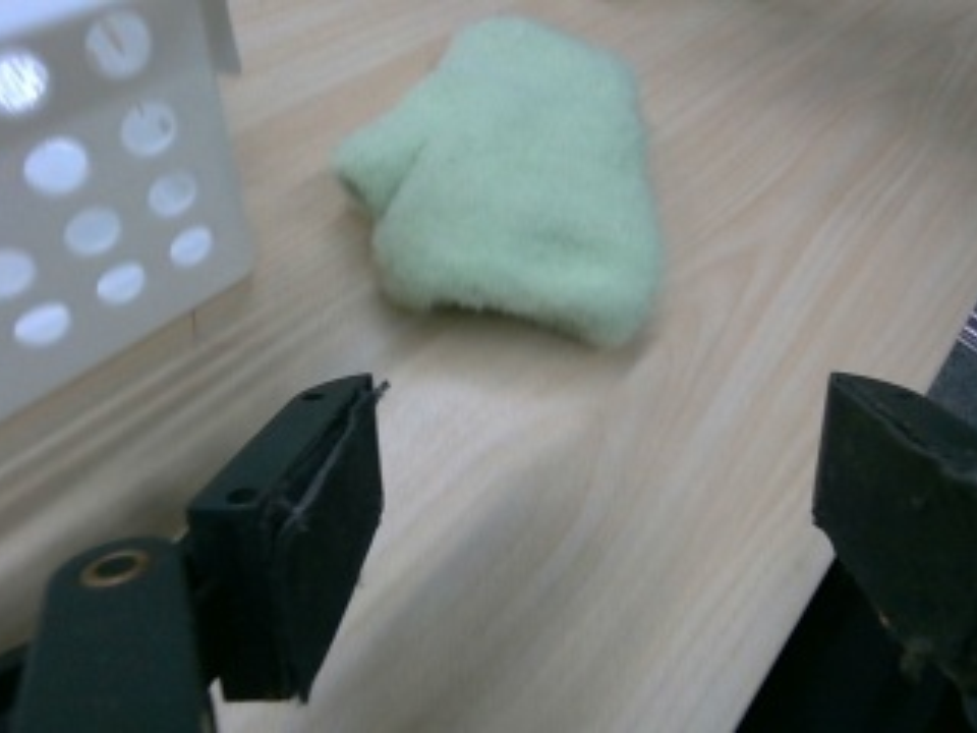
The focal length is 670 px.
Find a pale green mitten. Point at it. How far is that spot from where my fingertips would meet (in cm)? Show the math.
Where the fingertips would meet: pixel (606, 410), depth ≈ 11.4 cm
Pale green mitten: pixel (499, 172), depth ≈ 16.1 cm
Ahead = object depth − fingertip depth = 16.1 − 11.4 = 4.7 cm
Right of the fingertips ≈ -2.2 cm
Down from the fingertips ≈ -5.5 cm
Straight-line distance = √(ahead² + right² + down²) = √(4.7² + (-2.2)² + (-5.5)²) = 7.6 cm
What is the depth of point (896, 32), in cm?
28.6
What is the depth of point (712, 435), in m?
0.16
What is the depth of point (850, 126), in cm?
24.3
